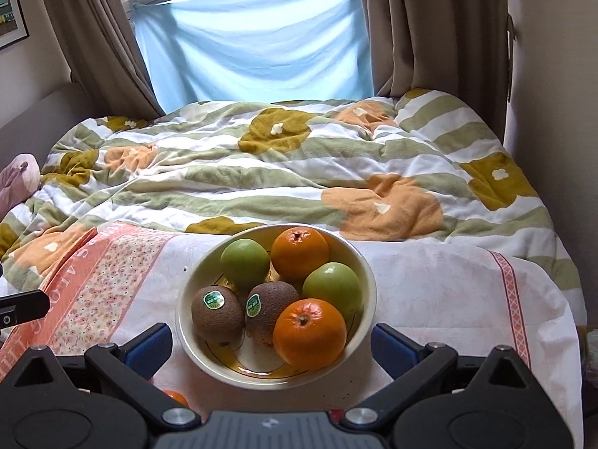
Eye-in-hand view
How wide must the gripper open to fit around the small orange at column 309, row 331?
From the image, the width of the small orange at column 309, row 331 is estimated at 5.8 cm.
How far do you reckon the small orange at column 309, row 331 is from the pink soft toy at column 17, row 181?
The direct distance between the small orange at column 309, row 331 and the pink soft toy at column 17, row 181 works out to 121.2 cm.
